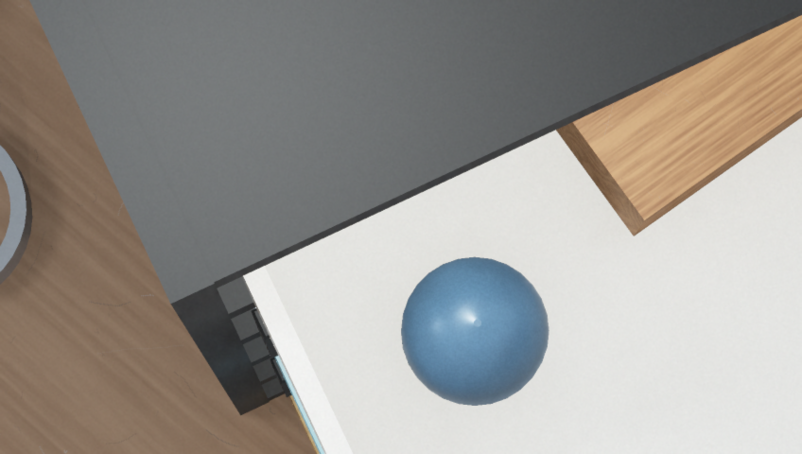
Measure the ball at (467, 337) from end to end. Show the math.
Physical size ≈ 5.1 cm
Opposite edges: (422, 383), (526, 279)
Size in pixels = sqrt((526 - 422)^2 + (383 - 279)^2) = 147 px
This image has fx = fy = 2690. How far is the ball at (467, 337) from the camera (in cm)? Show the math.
Distance = focal length * physical size / size in pixels = 2690 * 5.1 / 147 = 93.3 cm
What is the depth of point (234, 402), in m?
1.262
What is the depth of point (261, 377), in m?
1.234
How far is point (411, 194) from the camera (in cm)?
89.6
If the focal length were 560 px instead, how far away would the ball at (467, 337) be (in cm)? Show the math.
Distance = focal length * physical size / size in pixels = 560 * 5.1 / 147 = 19.4 cm
